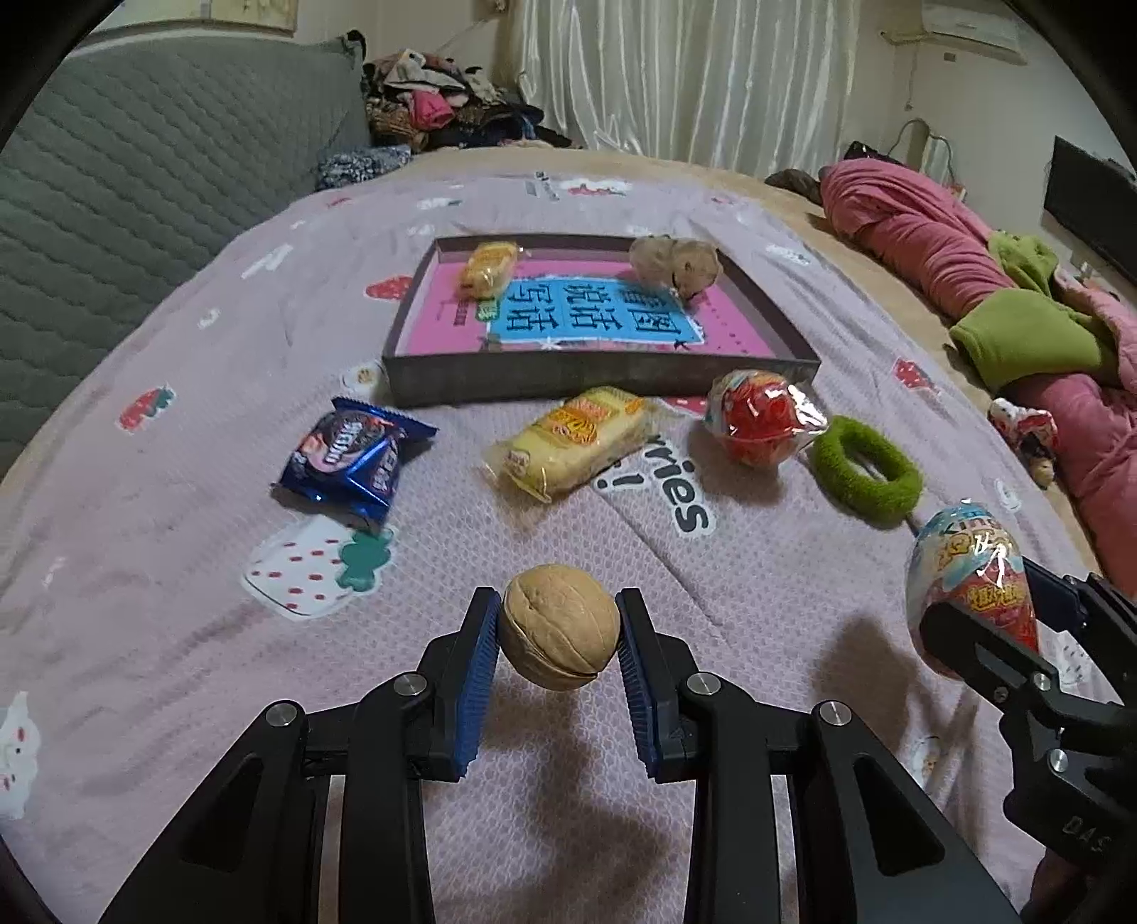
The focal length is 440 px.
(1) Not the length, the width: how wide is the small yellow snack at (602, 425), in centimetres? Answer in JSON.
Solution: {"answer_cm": 3.9}
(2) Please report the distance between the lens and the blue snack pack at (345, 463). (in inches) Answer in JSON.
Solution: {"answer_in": 7.5}
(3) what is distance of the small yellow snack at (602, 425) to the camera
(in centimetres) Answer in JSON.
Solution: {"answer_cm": 21.7}
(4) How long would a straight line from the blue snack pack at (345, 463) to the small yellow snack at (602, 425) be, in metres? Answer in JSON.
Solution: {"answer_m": 0.127}
